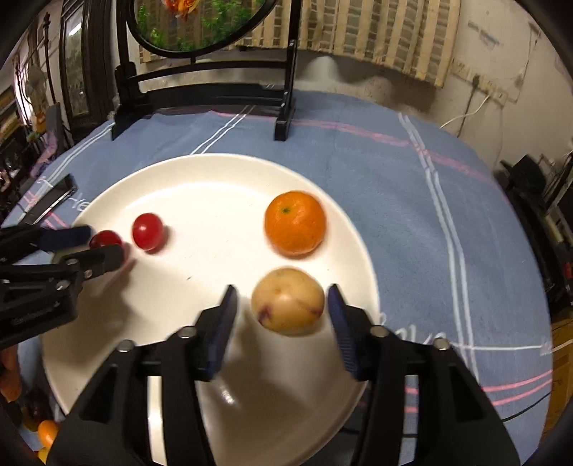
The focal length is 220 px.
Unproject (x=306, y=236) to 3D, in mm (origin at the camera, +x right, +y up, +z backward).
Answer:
(14, -2, -139)

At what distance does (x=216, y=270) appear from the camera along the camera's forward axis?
151 millimetres

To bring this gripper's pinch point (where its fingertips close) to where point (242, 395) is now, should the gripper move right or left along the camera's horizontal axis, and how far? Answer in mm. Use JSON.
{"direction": "left", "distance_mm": 25}

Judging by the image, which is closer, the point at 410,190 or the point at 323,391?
the point at 323,391

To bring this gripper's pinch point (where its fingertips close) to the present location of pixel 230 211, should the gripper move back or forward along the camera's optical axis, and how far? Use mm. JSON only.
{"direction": "forward", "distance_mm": 52}

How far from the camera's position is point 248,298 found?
14.0 cm

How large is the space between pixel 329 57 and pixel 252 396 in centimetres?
101.5

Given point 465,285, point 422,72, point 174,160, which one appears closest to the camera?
point 465,285

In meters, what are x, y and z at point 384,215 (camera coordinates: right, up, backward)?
(0.095, 0.018, -0.193)

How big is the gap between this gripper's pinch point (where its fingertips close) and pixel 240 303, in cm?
3.2

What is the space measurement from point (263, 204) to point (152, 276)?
108mm

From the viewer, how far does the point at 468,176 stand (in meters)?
0.251

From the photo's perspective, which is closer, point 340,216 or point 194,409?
point 194,409

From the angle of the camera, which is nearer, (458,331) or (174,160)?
(458,331)

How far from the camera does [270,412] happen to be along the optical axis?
0.309 ft

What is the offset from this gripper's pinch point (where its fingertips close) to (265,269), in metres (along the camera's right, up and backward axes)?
(-0.014, 0.012, -0.025)

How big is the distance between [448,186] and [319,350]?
0.260m

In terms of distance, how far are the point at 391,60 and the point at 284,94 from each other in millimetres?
580

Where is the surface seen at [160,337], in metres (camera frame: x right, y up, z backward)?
(-0.081, -0.068, -0.118)

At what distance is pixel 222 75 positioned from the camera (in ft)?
2.698

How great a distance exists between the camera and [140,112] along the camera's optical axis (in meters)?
0.349

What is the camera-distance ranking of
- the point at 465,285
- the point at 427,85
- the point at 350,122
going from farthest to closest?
the point at 427,85
the point at 350,122
the point at 465,285

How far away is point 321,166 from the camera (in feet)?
0.792

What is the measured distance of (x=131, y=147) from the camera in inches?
10.44

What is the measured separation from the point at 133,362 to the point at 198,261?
0.351 ft

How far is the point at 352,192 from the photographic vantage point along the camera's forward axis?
212 millimetres

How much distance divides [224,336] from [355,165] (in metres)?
0.229
